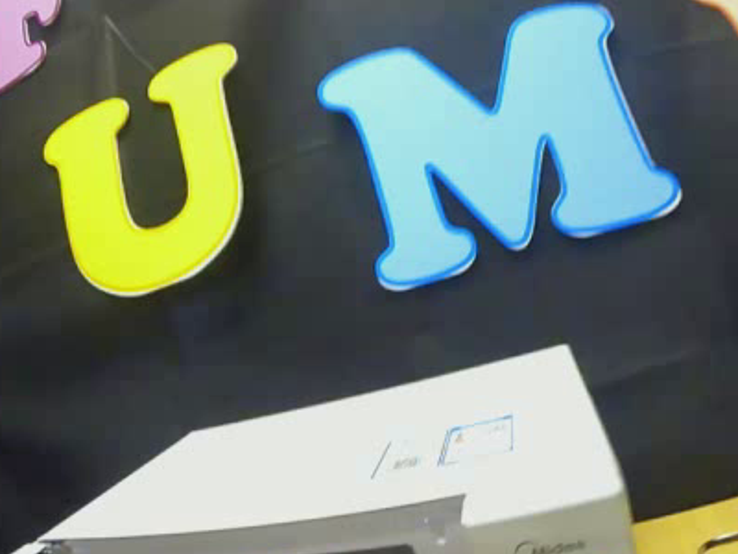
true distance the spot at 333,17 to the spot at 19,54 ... 50.9 centimeters
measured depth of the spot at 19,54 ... 72.6 centimeters
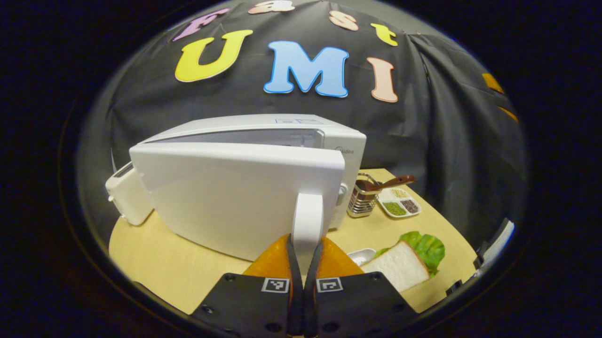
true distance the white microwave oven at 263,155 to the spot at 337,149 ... 14.0 centimeters
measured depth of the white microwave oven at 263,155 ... 12.1 centimeters
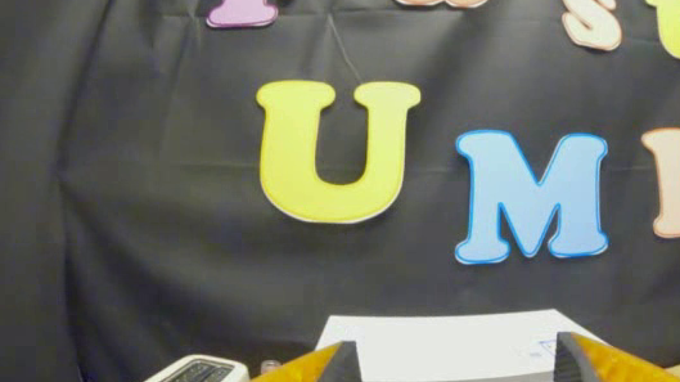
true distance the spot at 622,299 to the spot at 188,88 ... 115.7 centimeters
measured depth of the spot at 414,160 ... 86.5 centimeters
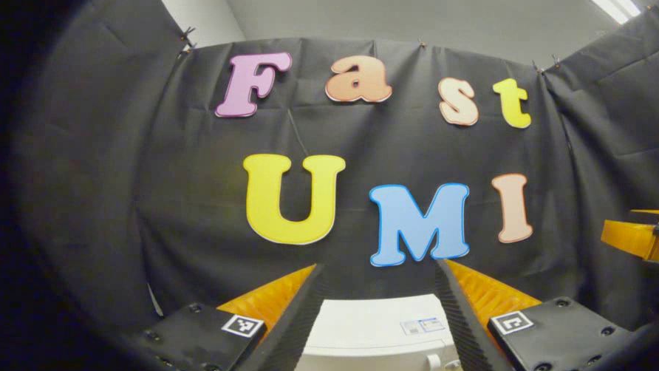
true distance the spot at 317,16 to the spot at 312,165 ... 208.4 centimeters
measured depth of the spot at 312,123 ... 85.2 centimeters
